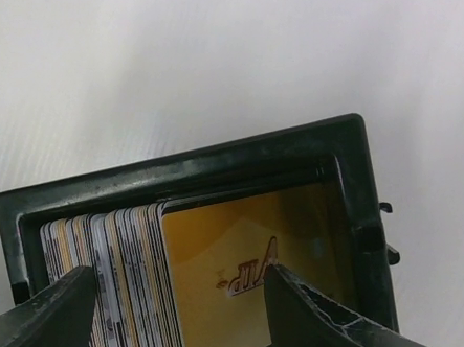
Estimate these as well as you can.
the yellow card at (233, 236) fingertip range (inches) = 0.9
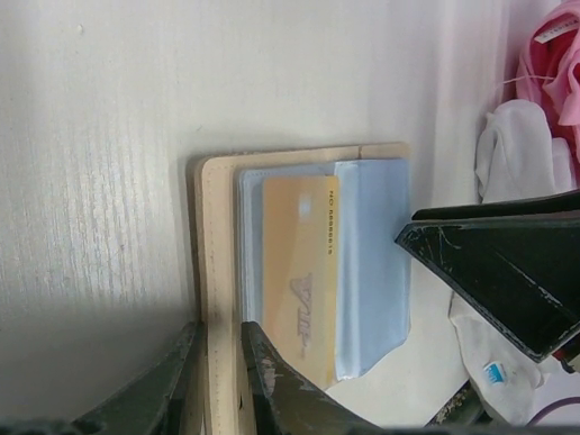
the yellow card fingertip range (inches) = 2.2
